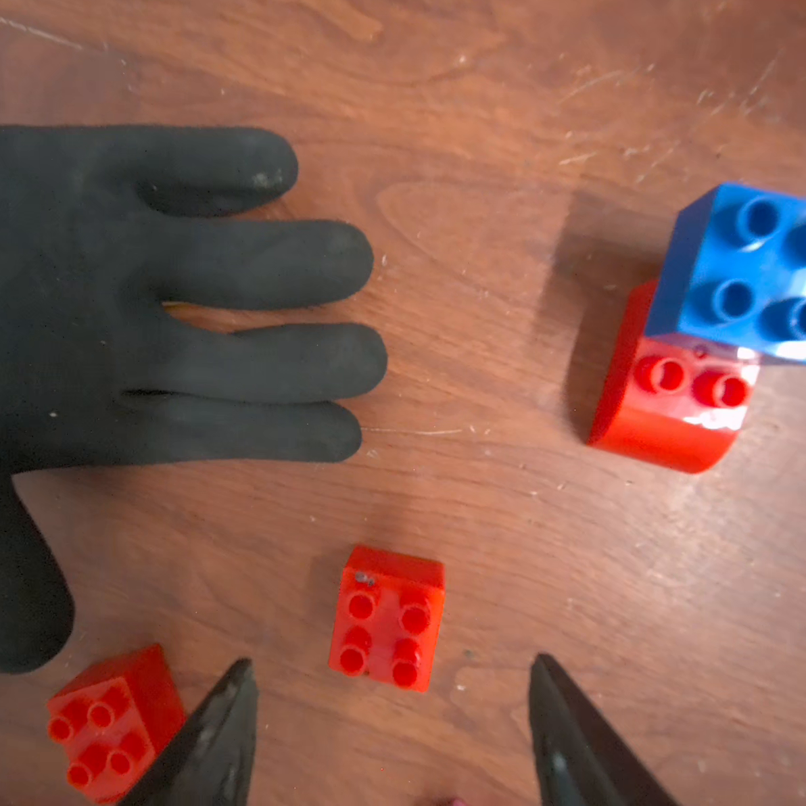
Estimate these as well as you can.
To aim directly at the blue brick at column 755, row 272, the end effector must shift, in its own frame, up.
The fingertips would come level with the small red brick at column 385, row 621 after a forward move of 0.036 m.
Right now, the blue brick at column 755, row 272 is 0.113 m from the gripper tips.
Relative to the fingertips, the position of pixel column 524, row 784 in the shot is lower.
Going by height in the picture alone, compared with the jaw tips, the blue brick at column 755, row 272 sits higher.
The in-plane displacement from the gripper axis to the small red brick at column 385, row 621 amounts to 0.004 m left and 0.031 m down.
